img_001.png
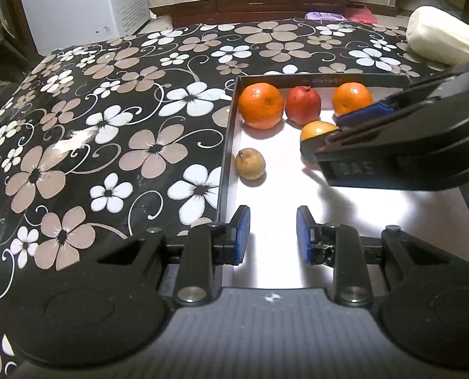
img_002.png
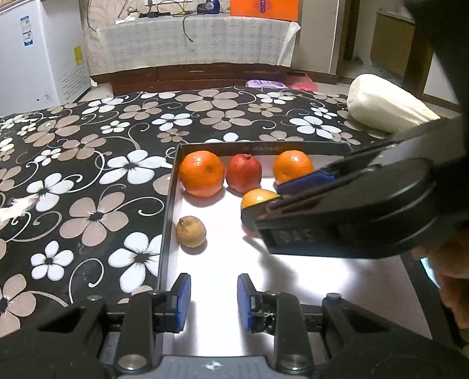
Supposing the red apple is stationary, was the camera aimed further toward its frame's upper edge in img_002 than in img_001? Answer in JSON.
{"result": "yes"}
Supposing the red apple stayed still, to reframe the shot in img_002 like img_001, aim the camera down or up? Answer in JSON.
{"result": "down"}
